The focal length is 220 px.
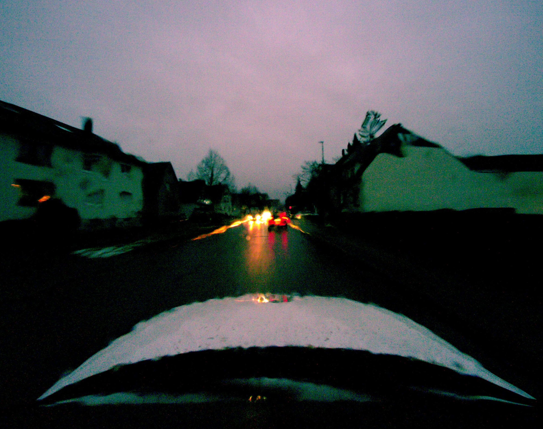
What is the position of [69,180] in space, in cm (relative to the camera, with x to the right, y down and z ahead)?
(-1565, -259, 1735)

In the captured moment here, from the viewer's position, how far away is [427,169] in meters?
21.1

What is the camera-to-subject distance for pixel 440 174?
68.8 feet

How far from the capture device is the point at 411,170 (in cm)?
2125

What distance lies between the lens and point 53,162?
16.3m

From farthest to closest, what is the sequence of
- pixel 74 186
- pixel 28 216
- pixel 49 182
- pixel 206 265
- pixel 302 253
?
pixel 74 186 → pixel 49 182 → pixel 28 216 → pixel 302 253 → pixel 206 265

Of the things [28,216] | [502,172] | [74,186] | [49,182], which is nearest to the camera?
[28,216]

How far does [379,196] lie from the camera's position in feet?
71.1

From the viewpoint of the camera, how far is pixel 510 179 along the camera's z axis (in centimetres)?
2026

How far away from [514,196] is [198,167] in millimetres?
34599

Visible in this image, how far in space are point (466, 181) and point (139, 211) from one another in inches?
1250

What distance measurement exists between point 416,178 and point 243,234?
17231 millimetres

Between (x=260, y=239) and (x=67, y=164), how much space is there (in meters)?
16.7

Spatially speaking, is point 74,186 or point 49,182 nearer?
point 49,182

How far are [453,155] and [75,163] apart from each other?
32858 mm

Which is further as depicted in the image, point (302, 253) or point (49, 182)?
point (49, 182)

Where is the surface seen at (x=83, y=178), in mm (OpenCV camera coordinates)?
(-15509, -2888, 18419)

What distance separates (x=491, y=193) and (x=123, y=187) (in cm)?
3516

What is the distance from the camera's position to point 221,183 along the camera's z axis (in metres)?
31.7

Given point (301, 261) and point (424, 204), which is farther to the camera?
point (424, 204)

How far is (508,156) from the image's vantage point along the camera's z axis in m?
21.4

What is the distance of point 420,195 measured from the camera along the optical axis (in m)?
21.2

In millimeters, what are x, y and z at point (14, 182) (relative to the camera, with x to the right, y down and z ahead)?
(-16168, -1950, 14061)
